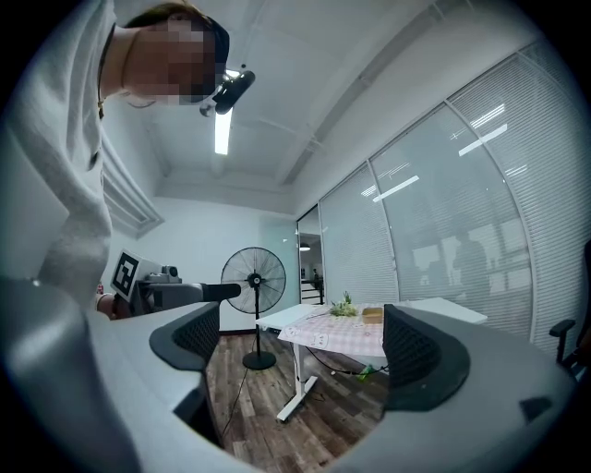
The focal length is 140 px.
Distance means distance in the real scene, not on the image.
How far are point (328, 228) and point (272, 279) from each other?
1.136m

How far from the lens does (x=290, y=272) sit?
9.184 ft

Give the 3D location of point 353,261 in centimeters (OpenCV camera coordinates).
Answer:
(68.3, 29.9, 164.7)

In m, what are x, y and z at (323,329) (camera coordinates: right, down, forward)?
(0.128, 0.461, 0.622)

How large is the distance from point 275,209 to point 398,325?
3.158 meters

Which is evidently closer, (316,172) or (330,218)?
(330,218)

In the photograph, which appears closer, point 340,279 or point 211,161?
point 340,279

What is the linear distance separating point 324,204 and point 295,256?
4.160 feet

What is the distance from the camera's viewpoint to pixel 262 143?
2324mm

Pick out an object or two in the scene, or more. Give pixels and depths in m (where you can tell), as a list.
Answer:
- container [372, 315]
- little green plant [343, 305]: 0.846 m

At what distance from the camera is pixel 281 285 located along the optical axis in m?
1.641

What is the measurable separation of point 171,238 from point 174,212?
524 mm

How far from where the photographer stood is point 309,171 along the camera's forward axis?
9.220 ft

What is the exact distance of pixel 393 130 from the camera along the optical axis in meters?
1.150

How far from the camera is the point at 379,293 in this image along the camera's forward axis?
1.266 metres

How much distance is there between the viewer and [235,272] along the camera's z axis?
1.516 m

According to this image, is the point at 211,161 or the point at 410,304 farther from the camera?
the point at 211,161

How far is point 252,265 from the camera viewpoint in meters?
1.611
